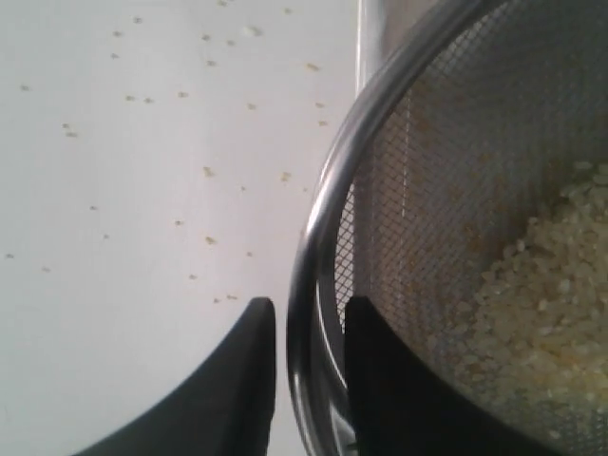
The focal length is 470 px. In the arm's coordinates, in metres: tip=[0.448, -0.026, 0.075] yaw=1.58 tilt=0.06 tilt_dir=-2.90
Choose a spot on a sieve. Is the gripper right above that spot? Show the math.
Sieve: pixel (469, 128)
Going straight down, the gripper lands at: (308, 331)
Gap right in the image ~ 0.050 m
Gap up in the image ~ 0.045 m
Image right, in the arm's axes = (cos(yaw), sin(yaw)) = (cos(1.58), sin(1.58)) = (-0.009, 1.000)
Image up, in the arm's axes = (-sin(yaw), cos(yaw)) = (-1.000, -0.009)
Move = gap right * image right + gap up * image up = 0.050 * (-0.009, 1.000) + 0.045 * (-1.000, -0.009) = (-0.045, 0.050) m
Target = tip + move = (0.448, -0.026) + (-0.045, 0.050) = (0.403, 0.024) m
Distance to move = sqrt((-0.045)**2 + 0.050**2) = 0.067 m
Lined up (within 0.02 m)? 0.067 >= 0.02, so no
